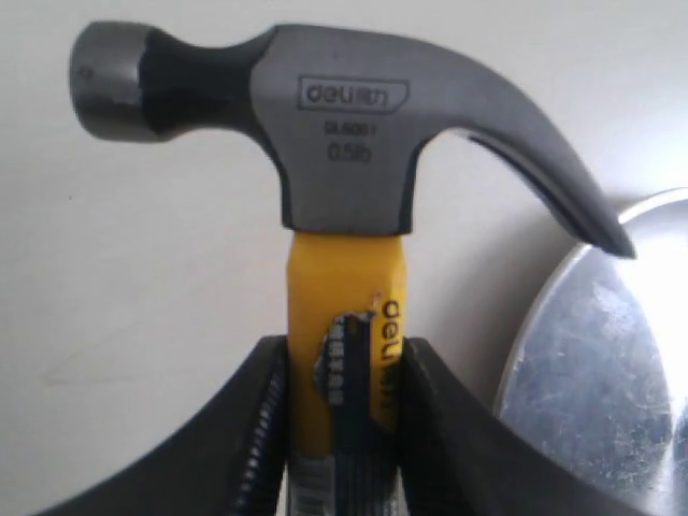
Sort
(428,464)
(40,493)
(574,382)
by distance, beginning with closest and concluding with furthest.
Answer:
(428,464)
(40,493)
(574,382)

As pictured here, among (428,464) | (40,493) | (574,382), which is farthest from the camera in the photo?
(574,382)

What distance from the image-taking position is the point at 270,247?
0.554 ft

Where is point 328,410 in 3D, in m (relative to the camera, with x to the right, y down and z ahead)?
(-0.003, 0.033, 0.100)

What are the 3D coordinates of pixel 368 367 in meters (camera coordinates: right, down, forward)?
(0.005, 0.025, 0.098)

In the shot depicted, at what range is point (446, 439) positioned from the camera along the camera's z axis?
0.252 feet

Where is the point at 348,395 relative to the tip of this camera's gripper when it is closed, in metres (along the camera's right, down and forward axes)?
(0.000, -0.002, -0.021)

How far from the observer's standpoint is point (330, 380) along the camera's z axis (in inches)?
3.88

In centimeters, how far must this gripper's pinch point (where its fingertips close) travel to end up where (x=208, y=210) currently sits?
7.2

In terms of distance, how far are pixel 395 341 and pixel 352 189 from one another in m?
0.03

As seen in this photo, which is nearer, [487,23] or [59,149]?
[59,149]

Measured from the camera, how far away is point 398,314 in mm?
100

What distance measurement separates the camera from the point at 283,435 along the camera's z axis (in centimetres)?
10.4

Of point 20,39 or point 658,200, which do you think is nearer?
point 20,39

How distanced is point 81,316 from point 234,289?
43 mm

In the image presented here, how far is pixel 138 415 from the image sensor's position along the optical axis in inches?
6.05

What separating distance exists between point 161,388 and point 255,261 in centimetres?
4.6

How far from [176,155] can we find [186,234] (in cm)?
2.4

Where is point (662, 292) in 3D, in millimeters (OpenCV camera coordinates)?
(131, 24, 219)

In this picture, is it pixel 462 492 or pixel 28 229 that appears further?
pixel 28 229

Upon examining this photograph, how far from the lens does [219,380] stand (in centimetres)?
16.2

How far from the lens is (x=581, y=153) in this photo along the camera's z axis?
0.21 metres

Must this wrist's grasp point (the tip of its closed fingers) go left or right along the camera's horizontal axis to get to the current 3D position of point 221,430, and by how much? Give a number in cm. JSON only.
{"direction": "left", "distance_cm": 1.9}

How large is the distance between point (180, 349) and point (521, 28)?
0.560 ft

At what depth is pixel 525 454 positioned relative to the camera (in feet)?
0.24

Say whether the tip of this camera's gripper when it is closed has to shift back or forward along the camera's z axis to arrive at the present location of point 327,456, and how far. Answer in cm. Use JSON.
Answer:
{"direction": "back", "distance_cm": 1.8}

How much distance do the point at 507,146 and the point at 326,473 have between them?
2.73 inches
